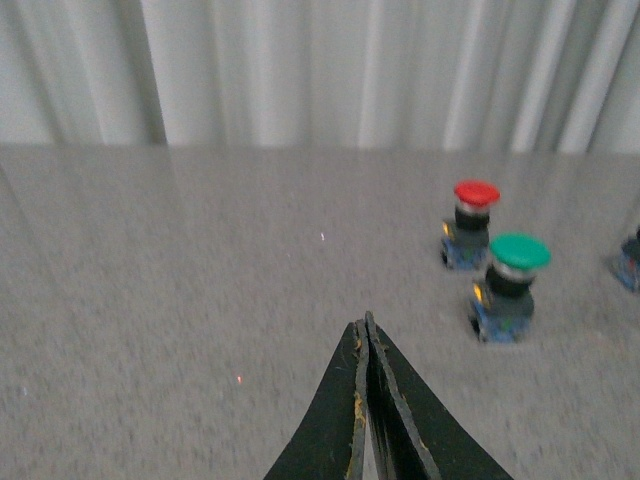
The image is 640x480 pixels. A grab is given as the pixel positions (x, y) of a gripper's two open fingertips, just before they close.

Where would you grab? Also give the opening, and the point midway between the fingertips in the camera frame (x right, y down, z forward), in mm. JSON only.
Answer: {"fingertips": [[465, 271], [555, 297]], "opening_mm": 59, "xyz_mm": [131, 26, 276]}

